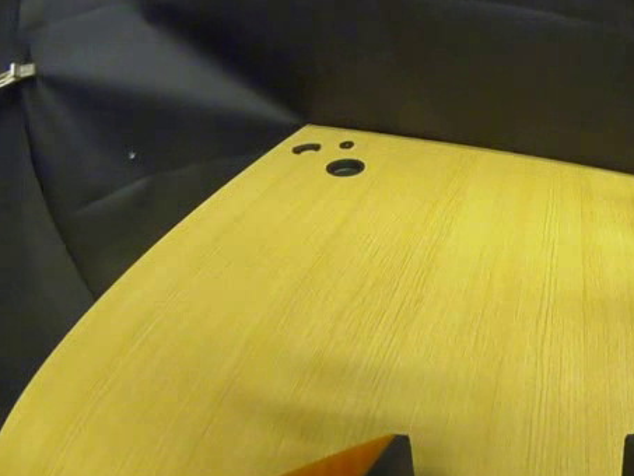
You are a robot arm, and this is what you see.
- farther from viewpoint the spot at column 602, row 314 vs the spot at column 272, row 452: the spot at column 602, row 314
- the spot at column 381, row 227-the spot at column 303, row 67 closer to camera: the spot at column 381, row 227
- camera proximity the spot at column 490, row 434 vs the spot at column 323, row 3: the spot at column 490, row 434
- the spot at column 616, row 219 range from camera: 468 mm
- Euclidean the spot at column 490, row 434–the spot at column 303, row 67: 583 mm
